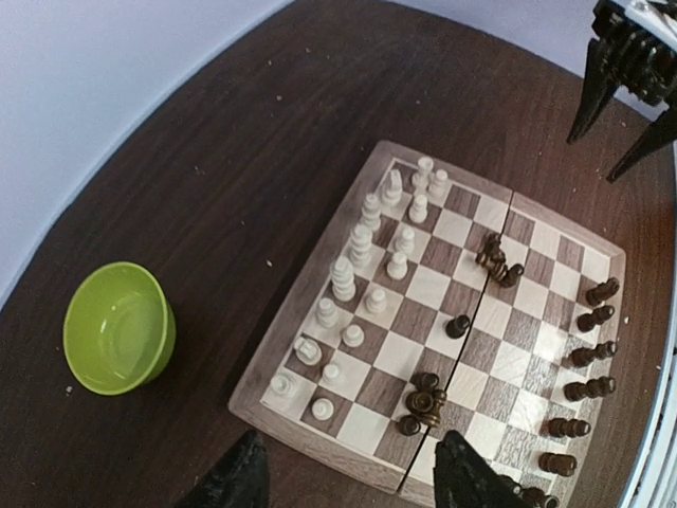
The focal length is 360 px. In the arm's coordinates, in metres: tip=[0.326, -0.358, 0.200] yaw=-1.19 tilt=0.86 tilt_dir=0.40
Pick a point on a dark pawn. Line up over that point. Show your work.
Dark pawn: pixel (586, 322)
Going straight down, the gripper lands at: (358, 432)
Gap right in the image ≈ 0.198 m
Gap up in the image ≈ 0.074 m
Image right, in the arm's axes = (cos(yaw), sin(yaw)) = (cos(-1.19), sin(-1.19)) = (0.372, -0.928)
Image up, in the arm's axes = (-sin(yaw), cos(yaw)) = (0.928, 0.372)
Move = gap right × image right + gap up × image up = 0.198 × (0.372, -0.928) + 0.074 × (0.928, 0.372) = (0.142, -0.156) m
Target = tip + move = (0.326, -0.358) + (0.142, -0.156) = (0.468, -0.514) m
Length of the move = √(0.142² + (-0.156)²) = 0.211 m
Lined up to begin with (within 0.02 m)? 0.211 ≥ 0.02, so no
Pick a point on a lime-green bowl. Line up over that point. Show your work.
Lime-green bowl: pixel (119, 325)
Going straight down, the gripper lands at: (358, 432)
Gap right in the image ≈ -0.223 m
Gap up in the image ≈ 0.076 m
Image right, in the arm's axes = (cos(yaw), sin(yaw)) = (cos(-1.19), sin(-1.19)) = (0.372, -0.928)
Image up, in the arm's axes = (-sin(yaw), cos(yaw)) = (0.928, 0.372)
Move = gap right × image right + gap up × image up = -0.223 × (0.372, -0.928) + 0.076 × (0.928, 0.372) = (-0.012, 0.235) m
Target = tip + move = (0.326, -0.358) + (-0.012, 0.235) = (0.314, -0.123) m
Length of the move = √((-0.012)² + 0.235²) = 0.235 m
Lined up to begin with (within 0.02 m)? 0.235 ≥ 0.02, so no
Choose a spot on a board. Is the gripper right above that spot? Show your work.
Board: pixel (504, 375)
Going straight down, the gripper lands at: (358, 432)
Gap right in the image ≈ 0.115 m
Gap up in the image ≈ 0.038 m
Image right, in the arm's axes = (cos(yaw), sin(yaw)) = (cos(-1.19), sin(-1.19)) = (0.372, -0.928)
Image up, in the arm's axes = (-sin(yaw), cos(yaw)) = (0.928, 0.372)
Move = gap right × image right + gap up × image up = 0.115 × (0.372, -0.928) + 0.038 × (0.928, 0.372) = (0.078, -0.093) m
Target = tip + move = (0.326, -0.358) + (0.078, -0.093) = (0.404, -0.451) m
Length of the move = √(0.078² + (-0.093)²) = 0.121 m
Lined up (within 0.02 m)? 0.121 ≥ 0.02, so no
